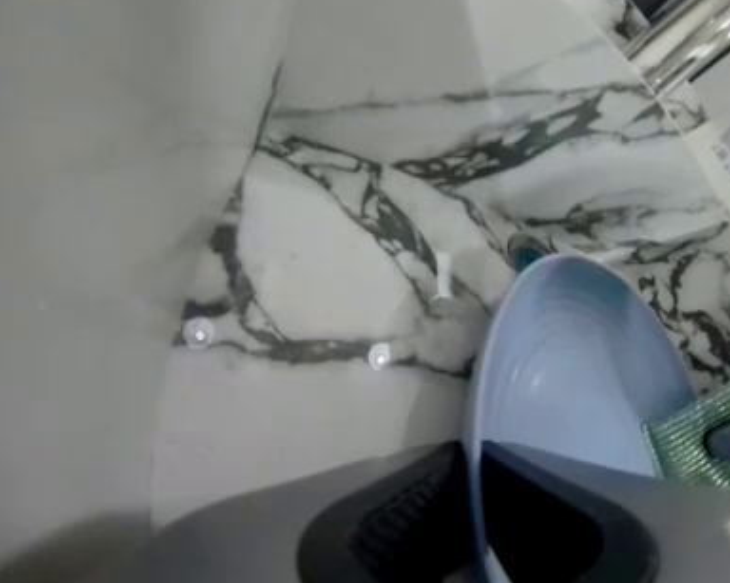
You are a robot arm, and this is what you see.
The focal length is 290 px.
Q1. Roughly how far is the surface at <660, 236> from the surface at <576, 263> in the actual scene?
A1. 6.3 inches

Q2. The surface at <453, 192> is how far from the camera?
A2. 7.3 inches

Q3. Estimate the distance from the camera to the surface at <360, 316>.
A3. 4.9 inches

Q4. Camera-to-surface at <660, 236> range?
A4. 6.8 inches

Q5. Less than 3.3 inches from the camera: is that where the surface at <415, 158> is? Return a boolean.
A5. false

Q6. Depth to the surface at <719, 375>, please.
A6. 4.9 inches

